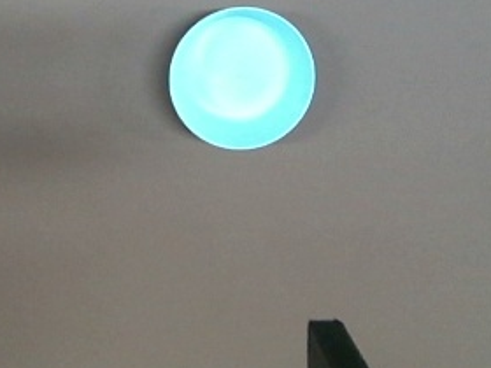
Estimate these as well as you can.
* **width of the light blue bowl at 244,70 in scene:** 120 millimetres.
